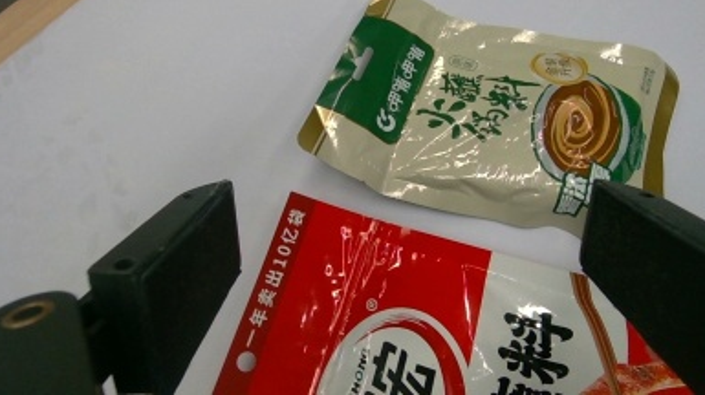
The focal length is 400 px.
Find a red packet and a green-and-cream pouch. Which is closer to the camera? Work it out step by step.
Red packet: at (418, 320), depth ≈ 18.0 cm
Green-and-cream pouch: at (489, 128), depth ≈ 20.7 cm
Compare the depths: 18.0 < 20.7
Answer: red packet
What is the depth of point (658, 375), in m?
0.154
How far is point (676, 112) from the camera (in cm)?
20.9
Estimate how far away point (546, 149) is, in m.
0.193
